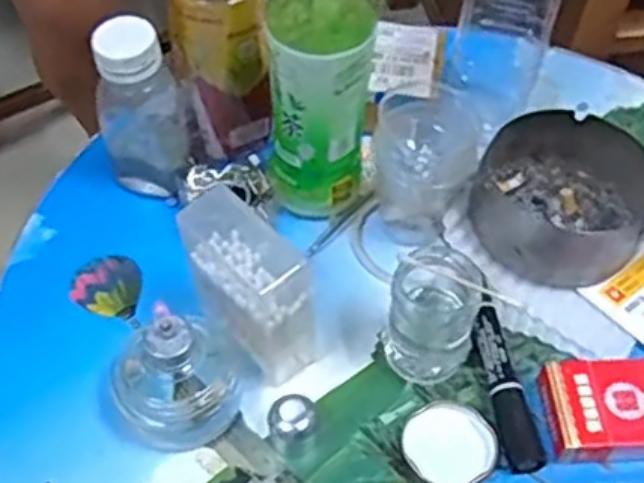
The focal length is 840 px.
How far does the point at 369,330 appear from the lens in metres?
0.547

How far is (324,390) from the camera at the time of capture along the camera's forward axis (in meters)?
0.521

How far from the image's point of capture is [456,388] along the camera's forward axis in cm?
52.3

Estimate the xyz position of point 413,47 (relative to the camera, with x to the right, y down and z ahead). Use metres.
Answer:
(0.070, -0.148, 0.655)

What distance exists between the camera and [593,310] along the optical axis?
21.79 inches

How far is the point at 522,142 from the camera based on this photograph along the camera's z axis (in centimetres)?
63.1

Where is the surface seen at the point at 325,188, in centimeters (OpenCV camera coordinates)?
(0.2, -3.6, 57.9)

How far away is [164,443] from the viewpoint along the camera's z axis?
19.32 inches

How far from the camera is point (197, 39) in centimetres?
55.4

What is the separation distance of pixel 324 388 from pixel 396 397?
45 millimetres

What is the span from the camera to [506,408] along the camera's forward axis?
0.498 metres

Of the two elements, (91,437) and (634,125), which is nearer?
(91,437)

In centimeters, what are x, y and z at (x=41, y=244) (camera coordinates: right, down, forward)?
(-19.6, 0.2, 58.3)

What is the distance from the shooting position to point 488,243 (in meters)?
0.575

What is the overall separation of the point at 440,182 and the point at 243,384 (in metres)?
0.180

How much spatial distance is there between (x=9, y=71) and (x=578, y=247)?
44.12 inches

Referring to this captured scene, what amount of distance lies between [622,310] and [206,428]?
279mm

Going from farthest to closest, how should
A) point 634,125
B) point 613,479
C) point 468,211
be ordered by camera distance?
point 634,125 → point 468,211 → point 613,479

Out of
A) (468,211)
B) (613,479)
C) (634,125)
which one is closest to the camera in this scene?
(613,479)

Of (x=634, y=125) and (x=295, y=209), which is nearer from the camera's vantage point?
(x=295, y=209)

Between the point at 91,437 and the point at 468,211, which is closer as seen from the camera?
the point at 91,437

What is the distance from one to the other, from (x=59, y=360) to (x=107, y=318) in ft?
0.136

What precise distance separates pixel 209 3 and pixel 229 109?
0.072m
